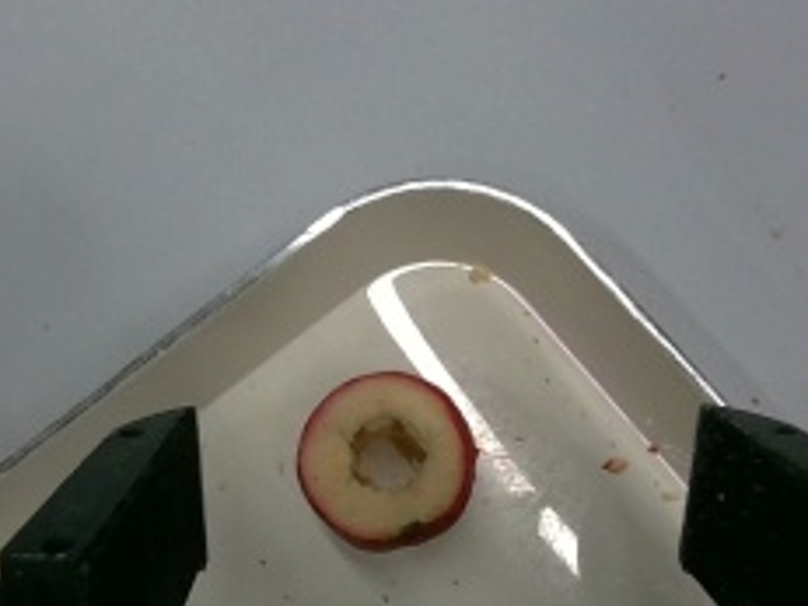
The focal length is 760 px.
**Give your best guess for how wide the round apple slice at <386, 460> is. Round it.**
3 cm

